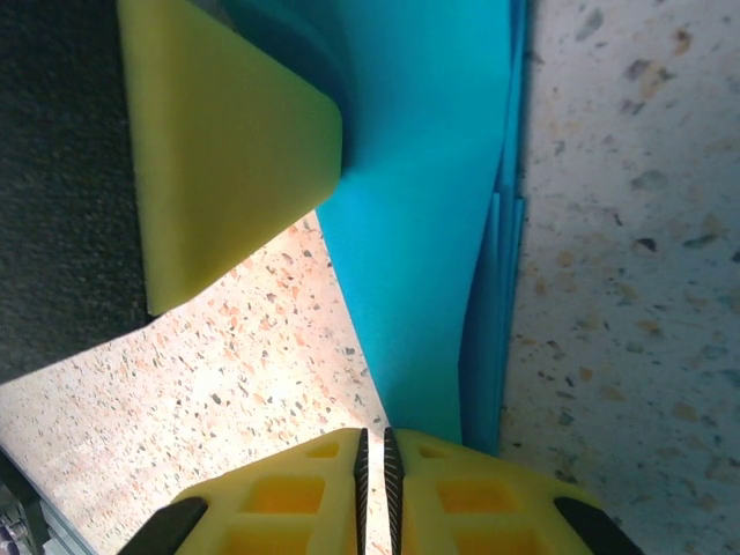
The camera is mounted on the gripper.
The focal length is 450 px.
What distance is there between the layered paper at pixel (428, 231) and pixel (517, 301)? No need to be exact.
A string stretched from the layered paper at pixel (428, 231) to pixel (517, 301) would measure 18 mm.

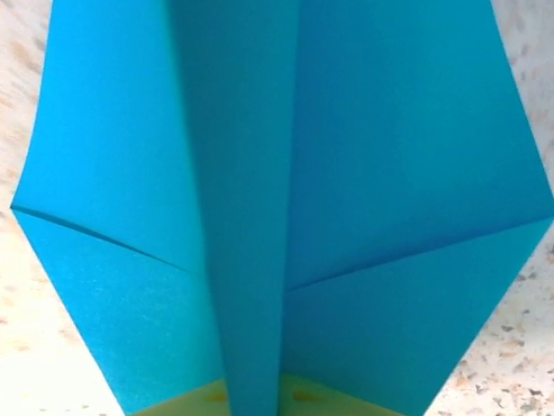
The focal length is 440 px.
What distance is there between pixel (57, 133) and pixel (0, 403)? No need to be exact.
A string stretched from pixel (57, 133) to pixel (0, 403) would measure 75 mm.

